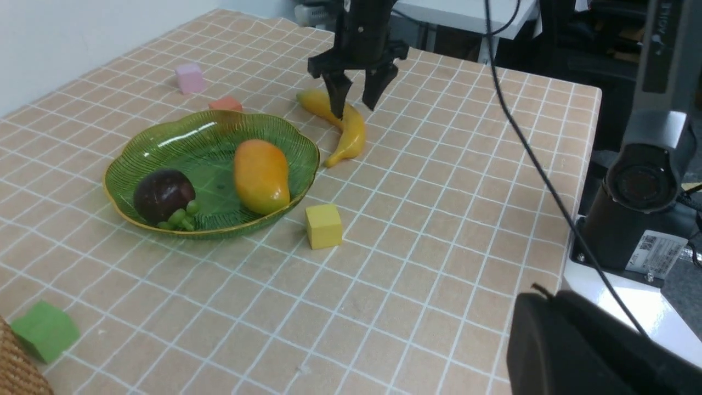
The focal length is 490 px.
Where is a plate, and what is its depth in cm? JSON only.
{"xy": [180, 142], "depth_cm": 67.8}
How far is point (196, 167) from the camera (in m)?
0.676
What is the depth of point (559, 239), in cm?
58.8
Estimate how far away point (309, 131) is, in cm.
76.4
